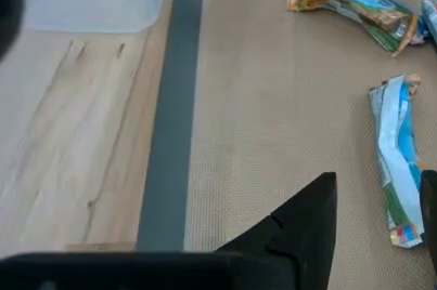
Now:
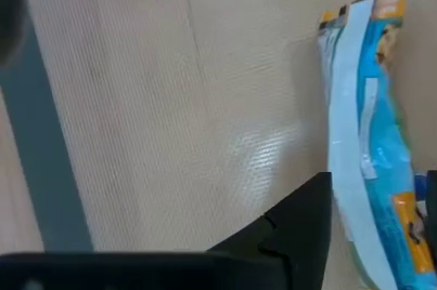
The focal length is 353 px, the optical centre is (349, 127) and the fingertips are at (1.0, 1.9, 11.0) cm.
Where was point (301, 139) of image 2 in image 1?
[353, 143]
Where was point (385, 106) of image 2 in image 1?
[408, 122]
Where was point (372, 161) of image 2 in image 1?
[399, 150]
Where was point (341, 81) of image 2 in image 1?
[388, 102]
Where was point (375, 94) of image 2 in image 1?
[407, 109]
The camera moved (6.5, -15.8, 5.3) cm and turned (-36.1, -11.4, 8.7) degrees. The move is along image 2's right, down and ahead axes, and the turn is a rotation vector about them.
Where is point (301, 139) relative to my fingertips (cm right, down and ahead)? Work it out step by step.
Match in image 1: (353, 143)
Lens distortion: small
With the camera's turn undone = (353, 143) rotated by (36.1, 11.4, -8.7) degrees = (418, -117)
Parallax in y = -117 − 139 = -256 px
Pixels from centre = -117 − 127 = -244 px
Depth = (focal length × move down − pixels from centre × move ahead) ÷ parallax = (353 × (-15.8) − (-244) × 5.3) ÷ (-256) = (-5577.4 − (-1293.2)) ÷ (-256) = -4284.2 ÷ (-256) = 16.7 cm
Right of the camera = (x − centre x) × depth ÷ focal length = (301 − 349) × 16.7 ÷ 353 = -2.3 cm
Down from the camera = (y − centre y) × depth ÷ focal length = (139 − 127) × 16.7 ÷ 353 = 0.6 cm
Offset = (right, down, depth) − fingertips = (-2.3, 0.6, 16.7) − (1.0, 1.9, 11.0) = (-3.3, -1.3, 5.7) cm
Between the fingers? no
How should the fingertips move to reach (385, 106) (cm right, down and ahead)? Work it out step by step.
Match in image 1: (408, 122)
Lens distortion: small
With the camera's turn undone = (408, 122) rotated by (36.1, 11.4, -8.7) degrees = (490, -168)
Parallax in y = -168 − 106 = -274 px
Pixels from centre = -168 − 127 = -295 px
Depth = (focal length × move down − pixels from centre × move ahead) ÷ parallax = (353 × (-15.8) − (-295) × 5.3) ÷ (-274) = (-5577.4 − (-1563.5)) ÷ (-274) = -4013.9 ÷ (-274) = 14.6 cm
Right of the camera = (x − centre x) × depth ÷ focal length = (385 − 349) × 14.6 ÷ 353 = 1.5 cm
Down from the camera = (y − centre y) × depth ÷ focal length = (106 − 127) × 14.6 ÷ 353 = -0.9 cm
Offset = (right, down, depth) − fingertips = (1.5, -0.9, 14.6) − (1.0, 1.9, 11.0) = (0.5, -2.8, 3.6) cm
Between the fingers? no
